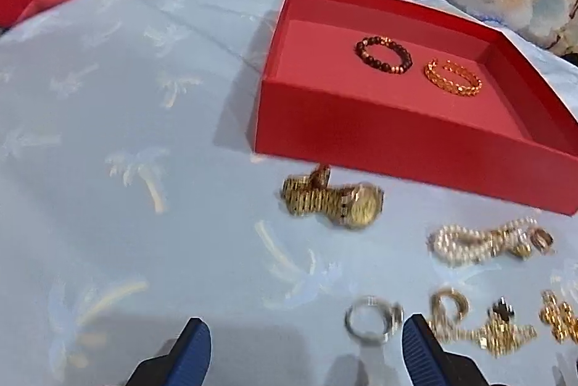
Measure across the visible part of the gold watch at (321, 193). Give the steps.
True size ≈ 5.1 cm
Endpoints: (282, 184), (382, 208)
Size in the image = sqrt((382 - 282)^2 + (208 - 184)^2) = 103 px
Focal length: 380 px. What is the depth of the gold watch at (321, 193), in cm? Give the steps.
Distance = focal length * true size / size in the image = 380 * 5.1 / 103 = 18.8 cm
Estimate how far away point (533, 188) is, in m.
0.216
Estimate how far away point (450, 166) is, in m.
0.209
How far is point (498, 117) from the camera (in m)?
0.306
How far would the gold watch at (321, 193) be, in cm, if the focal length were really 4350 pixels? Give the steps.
Distance = focal length * true size / size in the image = 4350 * 5.1 / 103 = 215.4 cm
